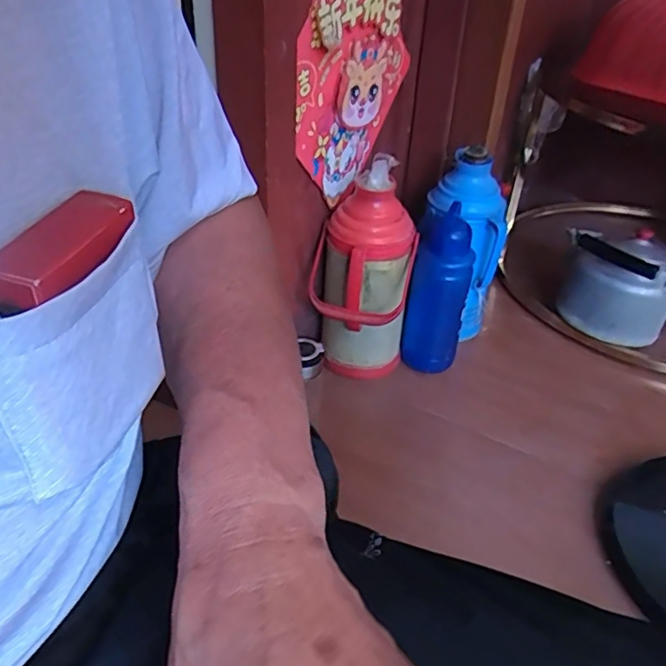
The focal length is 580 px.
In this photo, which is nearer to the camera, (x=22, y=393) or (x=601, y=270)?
(x=22, y=393)

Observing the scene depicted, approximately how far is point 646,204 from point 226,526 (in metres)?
1.809

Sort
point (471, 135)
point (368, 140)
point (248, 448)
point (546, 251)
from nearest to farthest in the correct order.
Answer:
point (248, 448)
point (368, 140)
point (471, 135)
point (546, 251)

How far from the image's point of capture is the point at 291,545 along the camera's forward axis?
0.700 feet

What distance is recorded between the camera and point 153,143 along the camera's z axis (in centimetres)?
26.6

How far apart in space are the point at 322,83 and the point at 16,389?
0.778 m

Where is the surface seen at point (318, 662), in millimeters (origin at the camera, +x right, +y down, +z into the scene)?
(-4, 99, 175)

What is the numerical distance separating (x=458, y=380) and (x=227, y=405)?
3.099ft

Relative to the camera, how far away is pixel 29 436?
0.671ft

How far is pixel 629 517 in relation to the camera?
100.4cm

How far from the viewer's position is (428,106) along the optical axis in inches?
45.12

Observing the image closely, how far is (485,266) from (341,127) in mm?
378

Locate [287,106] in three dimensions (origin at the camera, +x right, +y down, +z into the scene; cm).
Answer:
(-5.4, -26.7, 68.8)

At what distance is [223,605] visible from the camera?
19.0 centimetres

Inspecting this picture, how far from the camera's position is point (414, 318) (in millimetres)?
1111

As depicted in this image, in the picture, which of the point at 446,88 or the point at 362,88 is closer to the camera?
the point at 362,88

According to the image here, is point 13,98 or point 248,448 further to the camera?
point 248,448

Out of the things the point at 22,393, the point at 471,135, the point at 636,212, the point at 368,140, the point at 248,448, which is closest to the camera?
the point at 22,393

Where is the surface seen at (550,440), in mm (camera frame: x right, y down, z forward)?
(381, 188, 1026)

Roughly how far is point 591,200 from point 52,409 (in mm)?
1855

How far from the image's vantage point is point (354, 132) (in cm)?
99.4

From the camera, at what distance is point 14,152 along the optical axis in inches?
7.75

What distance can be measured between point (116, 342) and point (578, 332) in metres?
1.174
